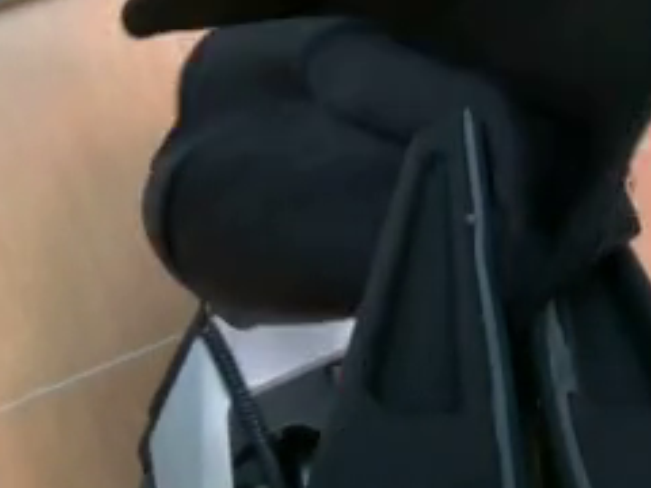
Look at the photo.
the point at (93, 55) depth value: 1184 millimetres.
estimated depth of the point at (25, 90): 1177 millimetres.
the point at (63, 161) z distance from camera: 1183 millimetres.
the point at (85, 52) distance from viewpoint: 1182 millimetres.
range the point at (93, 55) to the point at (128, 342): 378 millimetres.
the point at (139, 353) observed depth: 1197 millimetres.
